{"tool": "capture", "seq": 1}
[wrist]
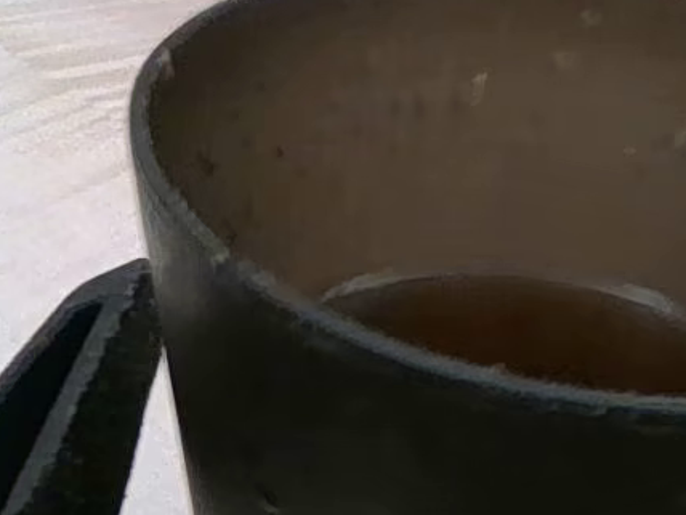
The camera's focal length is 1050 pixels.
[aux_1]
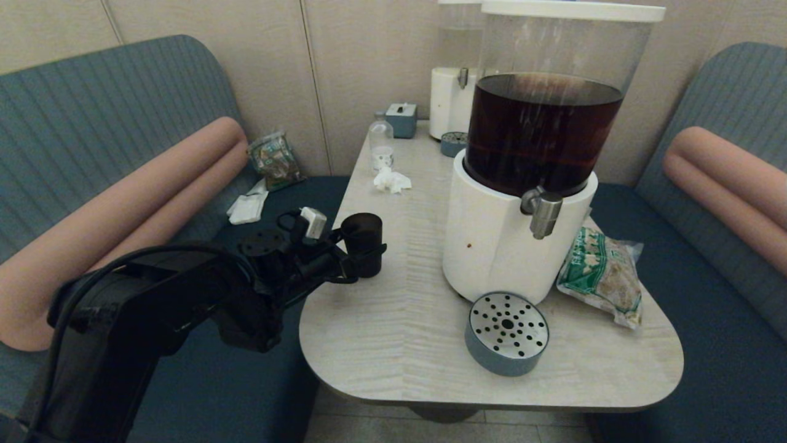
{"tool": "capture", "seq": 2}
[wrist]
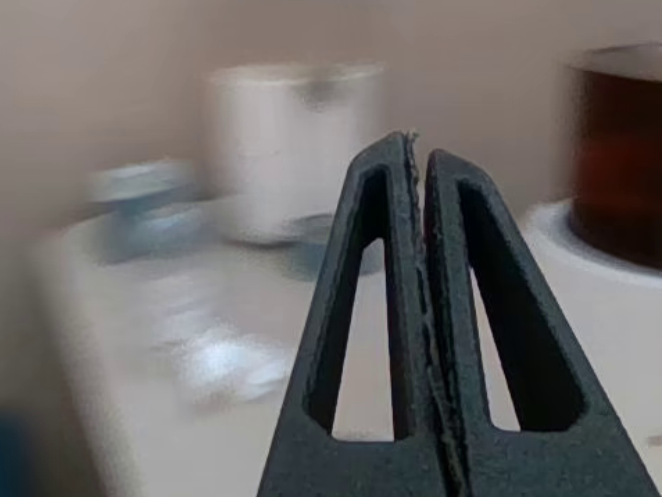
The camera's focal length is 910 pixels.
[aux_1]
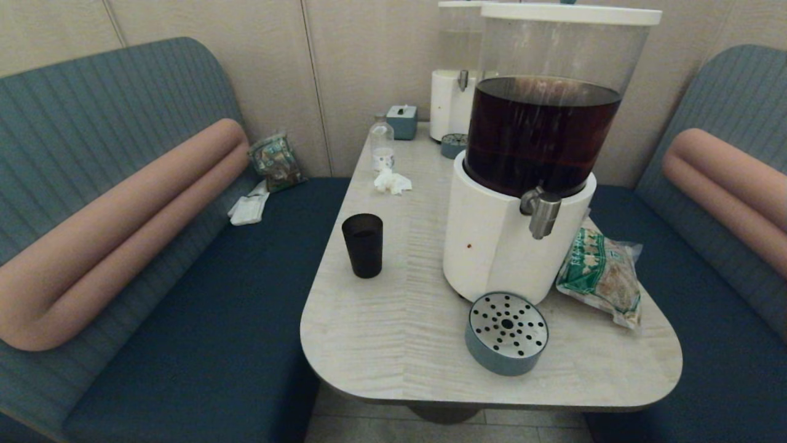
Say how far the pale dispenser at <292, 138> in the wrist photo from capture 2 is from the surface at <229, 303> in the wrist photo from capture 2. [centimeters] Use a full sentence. Measured in 3D, the distance from the pale dispenser at <292, 138> in the wrist photo from capture 2 to the surface at <229, 303> in the wrist photo from capture 2 is 24.4 centimetres.
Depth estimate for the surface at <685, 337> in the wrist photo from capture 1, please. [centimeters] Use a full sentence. The picture puts the surface at <685, 337> in the wrist photo from capture 1 at a depth of 12.2 centimetres.
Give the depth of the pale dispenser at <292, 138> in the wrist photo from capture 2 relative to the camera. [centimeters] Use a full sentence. Seen from the camera, the pale dispenser at <292, 138> in the wrist photo from capture 2 lies at a depth of 119.7 centimetres.
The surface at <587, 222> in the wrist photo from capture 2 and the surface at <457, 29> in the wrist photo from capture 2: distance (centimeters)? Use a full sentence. The real-world distance between the surface at <587, 222> in the wrist photo from capture 2 and the surface at <457, 29> in the wrist photo from capture 2 is approximately 98.1 centimetres.
